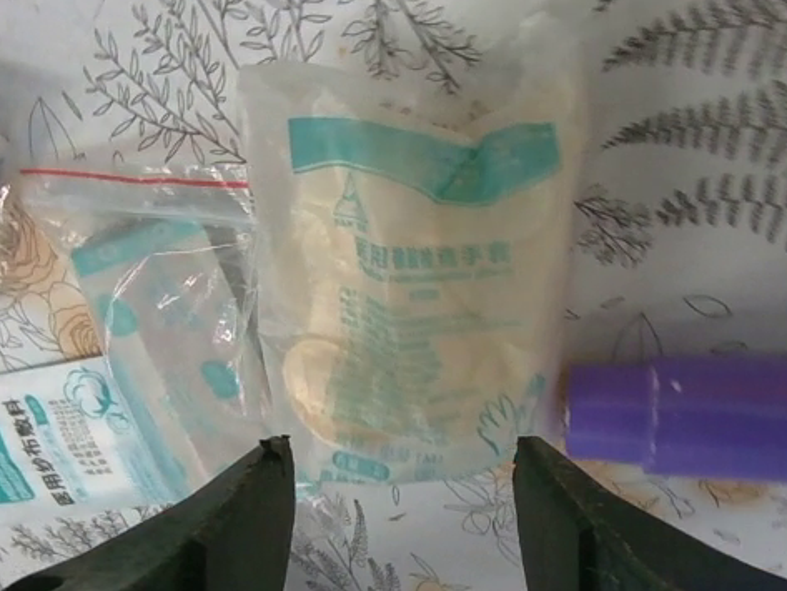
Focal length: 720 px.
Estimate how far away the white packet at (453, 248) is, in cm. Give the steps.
Real size ≈ 7.2 cm
Edges: (258, 264), (570, 240)
Size in the image = √((570 - 258)² + (264 - 240)²) = 313 px
Depth = focal length · real size / size in the image = 720 · 7.2 / 313 = 16.6 cm
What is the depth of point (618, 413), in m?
0.180
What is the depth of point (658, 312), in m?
0.192
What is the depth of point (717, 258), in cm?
18.3
